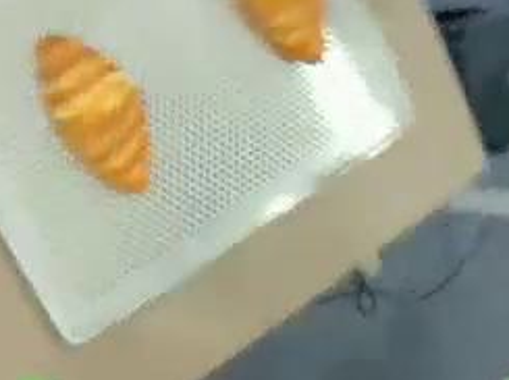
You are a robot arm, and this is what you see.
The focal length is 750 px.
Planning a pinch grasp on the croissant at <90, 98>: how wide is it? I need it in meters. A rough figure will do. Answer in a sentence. For the croissant at <90, 98>, the width is 0.07 m.
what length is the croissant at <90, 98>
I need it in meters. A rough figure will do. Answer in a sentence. The overall length of the croissant at <90, 98> works out to 0.14 m.
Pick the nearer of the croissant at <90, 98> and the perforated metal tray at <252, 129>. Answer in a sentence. Between the croissant at <90, 98> and the perforated metal tray at <252, 129>, the one more in the foreground is the croissant.
